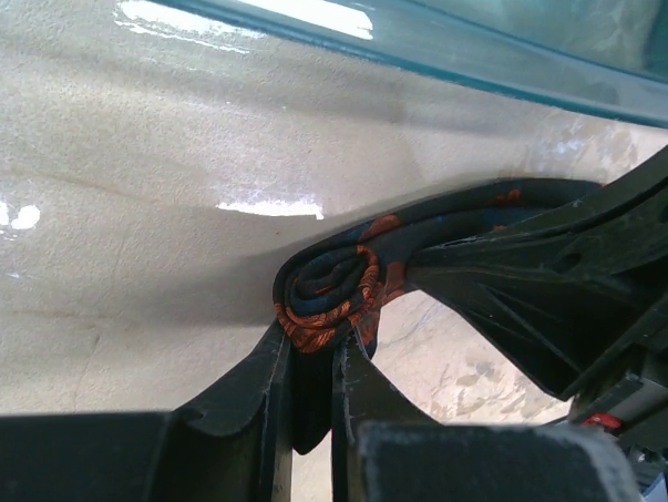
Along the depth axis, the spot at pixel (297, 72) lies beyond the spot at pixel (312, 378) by 3 cm.
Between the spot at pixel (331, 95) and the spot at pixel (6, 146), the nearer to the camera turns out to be the spot at pixel (6, 146).
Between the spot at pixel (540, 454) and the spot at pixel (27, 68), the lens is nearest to the spot at pixel (540, 454).
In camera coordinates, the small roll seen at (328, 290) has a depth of 14 cm.
